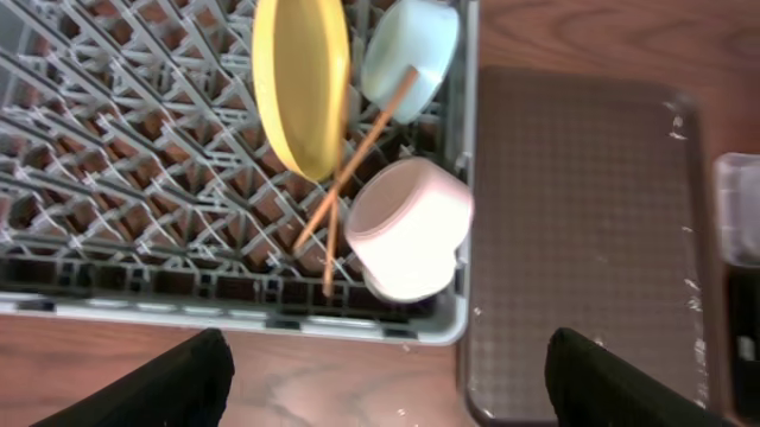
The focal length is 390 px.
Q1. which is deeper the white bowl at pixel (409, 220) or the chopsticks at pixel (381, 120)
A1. The chopsticks is further away.

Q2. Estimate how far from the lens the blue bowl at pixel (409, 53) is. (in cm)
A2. Around 32.7 cm.

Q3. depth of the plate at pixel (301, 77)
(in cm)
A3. Approximately 33.8 cm.

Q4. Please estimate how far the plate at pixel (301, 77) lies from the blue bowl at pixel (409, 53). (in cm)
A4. That's roughly 9.6 cm.

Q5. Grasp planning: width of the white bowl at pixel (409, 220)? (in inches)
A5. 4.4 in or so.

